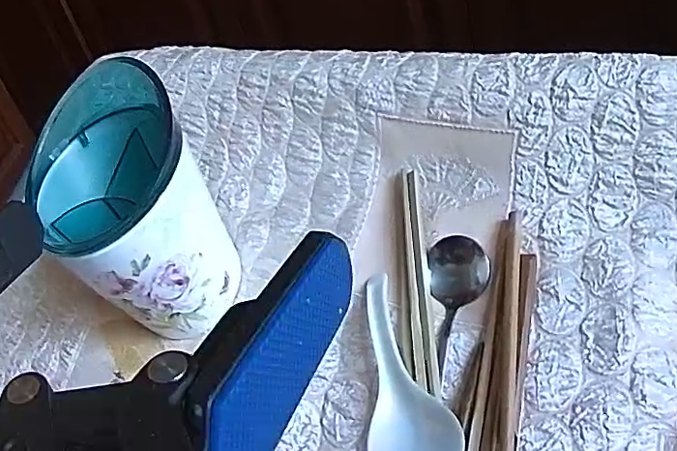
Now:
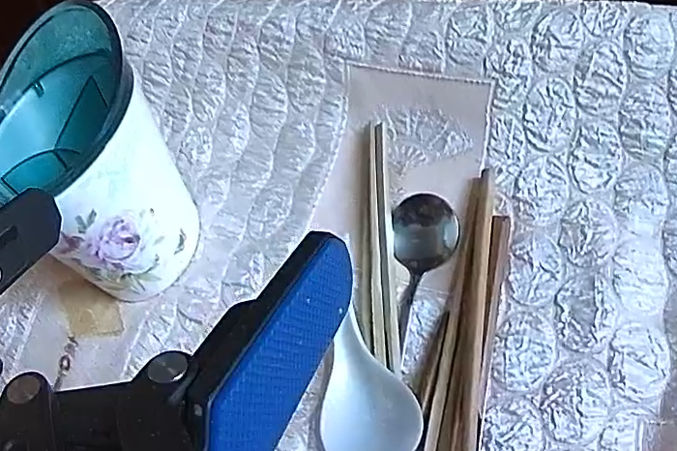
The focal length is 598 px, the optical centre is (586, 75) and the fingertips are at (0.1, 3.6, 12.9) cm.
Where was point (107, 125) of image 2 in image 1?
[161, 177]
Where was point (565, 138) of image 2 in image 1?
[584, 182]
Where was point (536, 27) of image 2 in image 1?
[554, 80]
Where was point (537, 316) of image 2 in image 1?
[564, 344]
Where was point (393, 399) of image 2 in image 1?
[434, 421]
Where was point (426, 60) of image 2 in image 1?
[454, 112]
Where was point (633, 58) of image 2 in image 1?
[645, 106]
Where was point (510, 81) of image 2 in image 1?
[532, 131]
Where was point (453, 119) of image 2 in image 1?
[480, 166]
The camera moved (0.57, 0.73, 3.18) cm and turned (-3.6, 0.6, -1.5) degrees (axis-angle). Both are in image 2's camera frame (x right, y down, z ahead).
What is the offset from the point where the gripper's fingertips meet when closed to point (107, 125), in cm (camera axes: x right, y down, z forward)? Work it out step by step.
Match in image 1: (161, 177)
Lens distortion: too large to triangulate
Depth by eye ~ 21.6 cm
Right of the camera ~ -22.8 cm
Down from the camera ~ 2.3 cm
Offset = (right, down, depth) - fingertips = (-22.8, 2.3, 21.6) - (0.1, 3.6, 12.9) = (-22.9, -1.3, 8.7) cm
Would closing now pinch that exact spot? no
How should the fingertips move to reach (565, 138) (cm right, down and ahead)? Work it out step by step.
Match in image 1: (584, 182)
Lens distortion: too large to triangulate
Depth by eye ~ 34.4 cm
Right of the camera = (x - centre x) * depth / focal length = (565 - 586) * 34.4 / 598 = -1.2 cm
Down from the camera = (y - centre y) * depth / focal length = (138 - 75) * 34.4 / 598 = 3.6 cm
Offset = (right, down, depth) - fingertips = (-1.2, 3.6, 34.4) - (0.1, 3.6, 12.9) = (-1.3, 0.0, 21.5) cm
Would closing now pinch that exact spot? no
